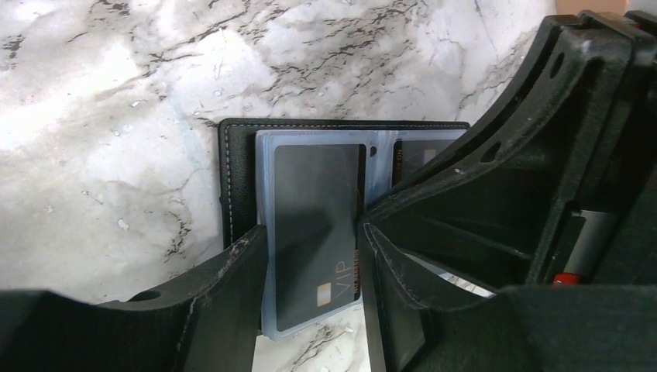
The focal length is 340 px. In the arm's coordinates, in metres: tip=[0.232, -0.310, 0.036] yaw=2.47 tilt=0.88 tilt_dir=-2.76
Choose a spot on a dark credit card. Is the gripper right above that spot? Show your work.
Dark credit card: at (309, 179)
Going straight down, the gripper lands at: (304, 227)
Offset right in the image: about 0.003 m
Offset up in the image: about 0.022 m
Image right, in the arm's axes = (cos(yaw), sin(yaw)) = (cos(2.47), sin(2.47)) = (-0.783, 0.622)
Image up, in the arm's axes = (-sin(yaw), cos(yaw)) = (-0.622, -0.783)
Move = offset right * image right + offset up * image up = 0.003 * (-0.783, 0.622) + 0.022 * (-0.622, -0.783) = (-0.016, -0.015) m
Goal = tip + move = (0.232, -0.310) + (-0.016, -0.015) = (0.216, -0.325) m
Length of the move = sqrt((-0.016)^2 + (-0.015)^2) = 0.022 m
Lined up (within 0.02 m)? 0.022 >= 0.02, so no
